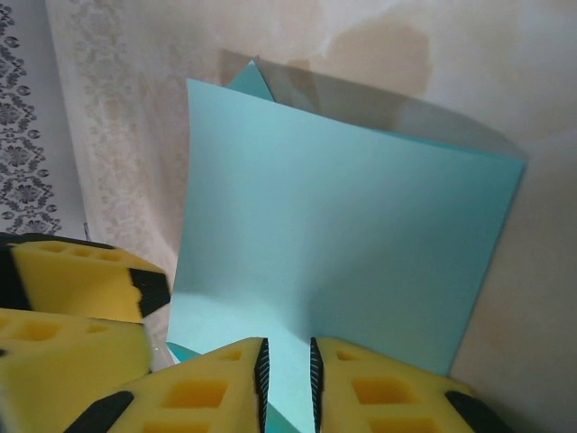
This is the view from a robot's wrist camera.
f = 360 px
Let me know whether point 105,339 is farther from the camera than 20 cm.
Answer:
no
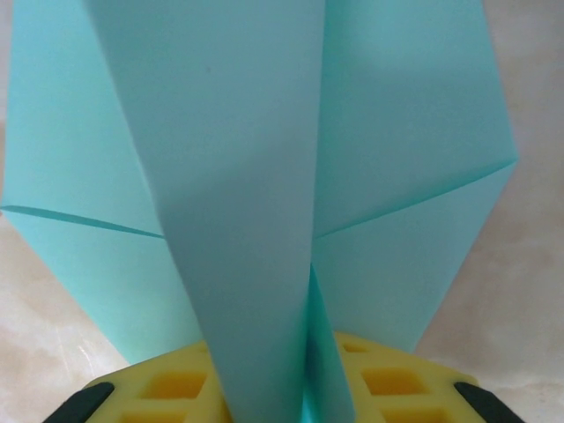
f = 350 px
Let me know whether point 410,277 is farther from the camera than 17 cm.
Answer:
no
